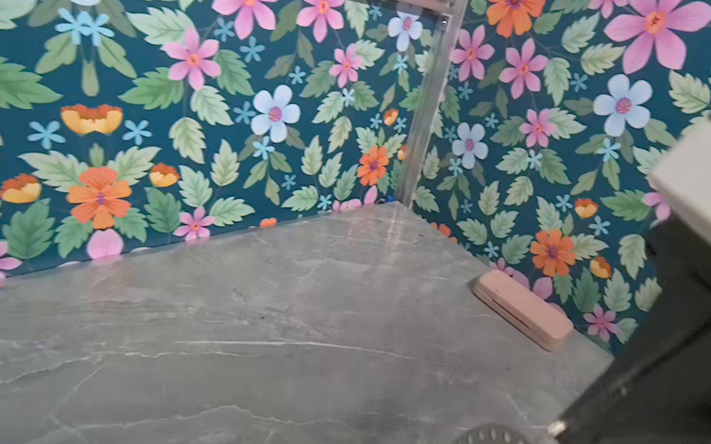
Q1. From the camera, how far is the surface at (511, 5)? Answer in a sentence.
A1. The camera sees the surface at (511, 5) at a depth of 77.3 cm.

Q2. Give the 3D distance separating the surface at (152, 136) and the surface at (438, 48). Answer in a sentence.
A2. The 3D distance between the surface at (152, 136) and the surface at (438, 48) comes to 55.5 cm.

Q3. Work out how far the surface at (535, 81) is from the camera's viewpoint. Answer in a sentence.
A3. The surface at (535, 81) appears at a camera distance of 75.8 cm.

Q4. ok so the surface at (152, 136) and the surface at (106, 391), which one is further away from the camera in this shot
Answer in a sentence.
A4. Between the surface at (106, 391) and the surface at (152, 136), the one that lies farther from the camera is the surface at (152, 136).

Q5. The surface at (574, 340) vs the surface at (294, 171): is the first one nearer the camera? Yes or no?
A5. Yes

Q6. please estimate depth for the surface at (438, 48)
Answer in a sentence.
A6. Measured from the camera, the surface at (438, 48) is 88.6 cm away.

